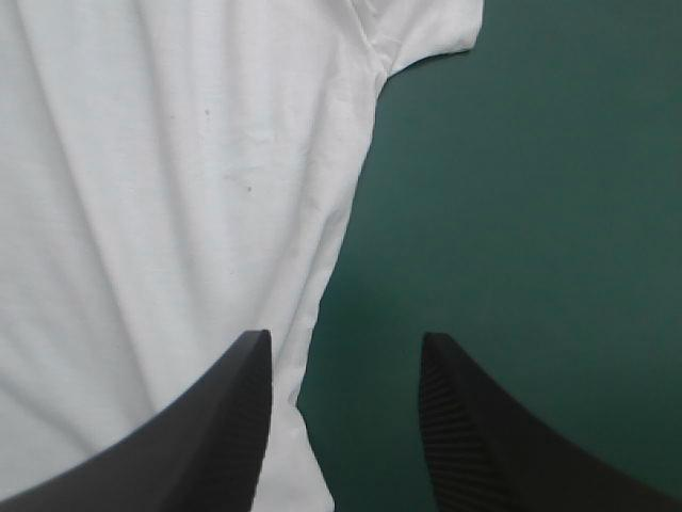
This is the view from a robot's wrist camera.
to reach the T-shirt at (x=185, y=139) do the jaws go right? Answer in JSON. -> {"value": false}
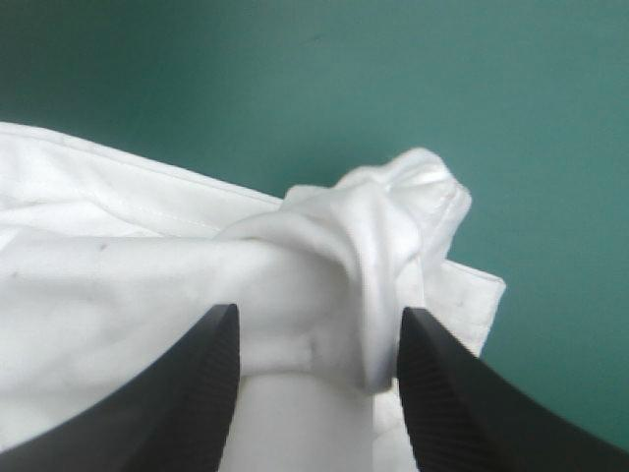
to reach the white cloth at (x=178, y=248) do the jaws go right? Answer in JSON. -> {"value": false}
